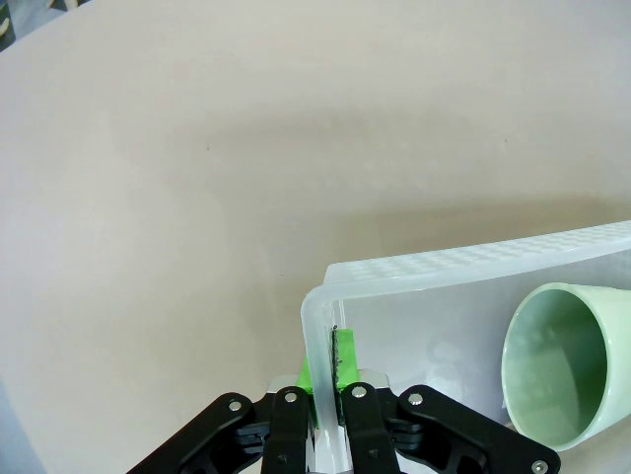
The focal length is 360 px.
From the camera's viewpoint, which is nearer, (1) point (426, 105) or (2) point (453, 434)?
(2) point (453, 434)

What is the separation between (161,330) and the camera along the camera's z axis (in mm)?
230

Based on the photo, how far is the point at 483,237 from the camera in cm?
19.7

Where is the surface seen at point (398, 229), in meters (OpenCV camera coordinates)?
(0.048, -0.007, 0.202)

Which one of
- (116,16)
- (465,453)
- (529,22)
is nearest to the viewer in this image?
(465,453)

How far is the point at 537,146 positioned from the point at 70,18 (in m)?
0.35

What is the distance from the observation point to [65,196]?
8.70 inches

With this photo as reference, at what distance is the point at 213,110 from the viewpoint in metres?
0.20

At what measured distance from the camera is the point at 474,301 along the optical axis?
7.65 inches

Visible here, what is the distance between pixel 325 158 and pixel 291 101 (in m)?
0.04

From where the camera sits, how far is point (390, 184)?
0.20m

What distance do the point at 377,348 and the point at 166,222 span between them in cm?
15.2

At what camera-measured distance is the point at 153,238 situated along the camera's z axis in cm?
21.8

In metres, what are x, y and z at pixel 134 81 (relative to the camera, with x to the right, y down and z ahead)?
(-0.120, -0.107, 0.201)

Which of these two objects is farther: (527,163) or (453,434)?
(527,163)

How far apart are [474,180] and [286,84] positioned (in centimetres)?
12.3

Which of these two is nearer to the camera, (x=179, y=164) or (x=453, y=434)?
(x=453, y=434)

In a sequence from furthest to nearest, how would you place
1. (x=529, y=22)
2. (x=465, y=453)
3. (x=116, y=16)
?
(x=116, y=16) > (x=529, y=22) > (x=465, y=453)

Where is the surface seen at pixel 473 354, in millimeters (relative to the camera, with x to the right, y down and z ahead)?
(98, 69, 198)

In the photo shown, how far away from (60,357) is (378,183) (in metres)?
0.30

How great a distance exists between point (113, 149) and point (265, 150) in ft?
0.36

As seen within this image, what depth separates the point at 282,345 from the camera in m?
0.22

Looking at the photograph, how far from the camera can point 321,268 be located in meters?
0.21
